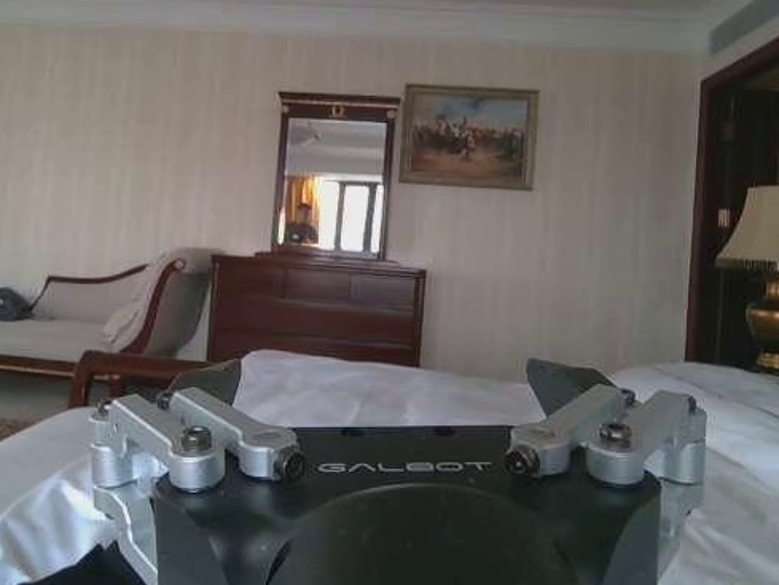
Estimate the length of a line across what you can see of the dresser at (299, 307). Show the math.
Real size ≈ 109.9 cm
Opposite edges: (210, 305), (422, 312)
Size in pixels = √((422 - 210)² + (312 - 305)²) = 212 px
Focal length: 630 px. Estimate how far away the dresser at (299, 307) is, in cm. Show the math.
Depth = focal length × real size / size in pixels = 630 × 109.9 / 212 = 326.6 cm
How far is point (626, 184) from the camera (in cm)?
355.6
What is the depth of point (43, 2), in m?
3.83
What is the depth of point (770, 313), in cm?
227.5
